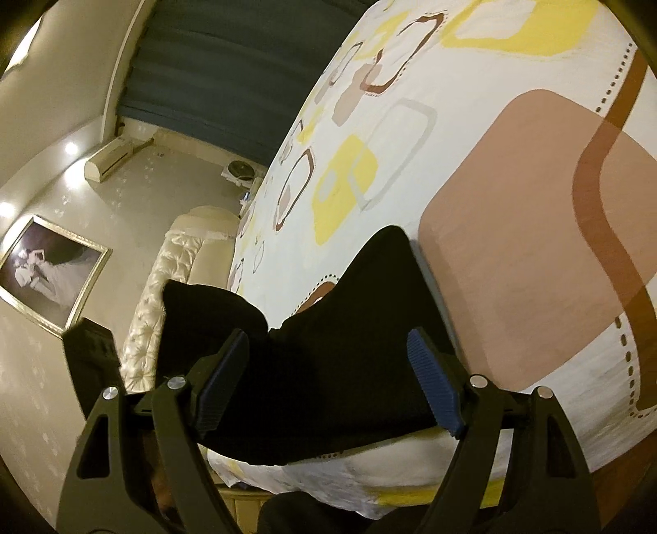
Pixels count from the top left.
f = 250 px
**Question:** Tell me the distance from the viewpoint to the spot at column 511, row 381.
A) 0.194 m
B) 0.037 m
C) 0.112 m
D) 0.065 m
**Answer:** C

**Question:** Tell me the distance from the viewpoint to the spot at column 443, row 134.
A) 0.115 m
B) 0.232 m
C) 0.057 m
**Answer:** B

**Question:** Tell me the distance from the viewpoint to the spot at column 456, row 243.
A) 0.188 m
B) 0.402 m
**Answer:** A

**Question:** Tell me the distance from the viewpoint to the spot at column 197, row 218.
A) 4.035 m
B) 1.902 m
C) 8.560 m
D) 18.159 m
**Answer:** B

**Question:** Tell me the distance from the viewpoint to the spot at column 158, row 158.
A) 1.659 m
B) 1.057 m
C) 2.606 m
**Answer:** C

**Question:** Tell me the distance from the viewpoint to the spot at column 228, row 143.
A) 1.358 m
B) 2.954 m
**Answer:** B

